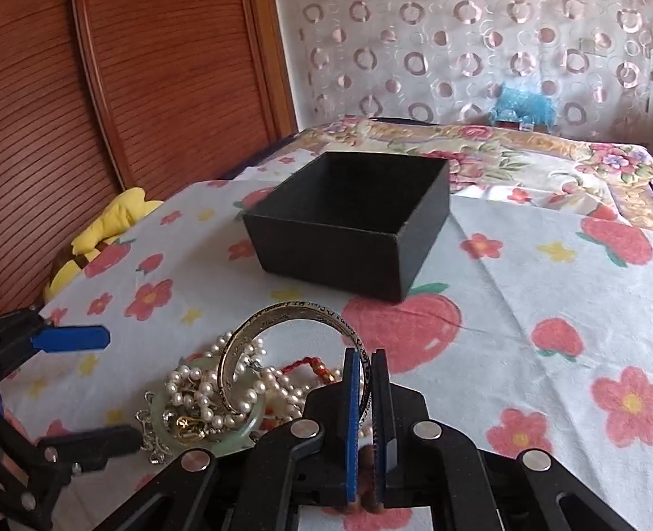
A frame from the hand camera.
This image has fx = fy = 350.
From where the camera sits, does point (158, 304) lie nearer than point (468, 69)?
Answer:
Yes
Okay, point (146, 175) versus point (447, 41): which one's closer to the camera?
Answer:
Point (146, 175)
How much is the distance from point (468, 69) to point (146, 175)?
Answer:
Around 1.745 meters
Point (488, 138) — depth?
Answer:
Around 1.164 meters
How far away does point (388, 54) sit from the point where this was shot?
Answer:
Around 1.814 meters
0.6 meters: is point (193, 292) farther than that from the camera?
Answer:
No
